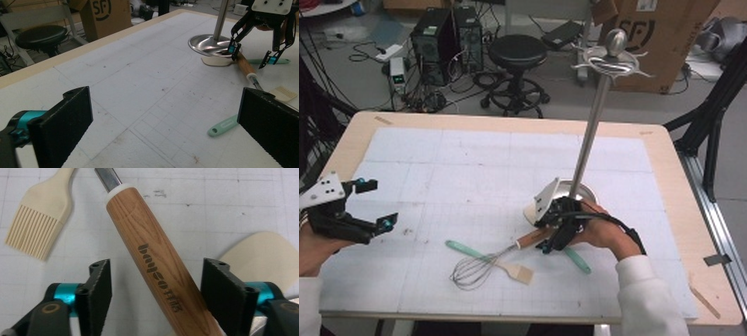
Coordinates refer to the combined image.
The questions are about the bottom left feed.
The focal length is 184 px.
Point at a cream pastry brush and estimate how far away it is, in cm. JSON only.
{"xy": [40, 217], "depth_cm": 12.1}
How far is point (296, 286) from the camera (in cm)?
11.6
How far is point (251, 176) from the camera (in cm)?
12.9
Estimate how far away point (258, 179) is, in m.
0.128
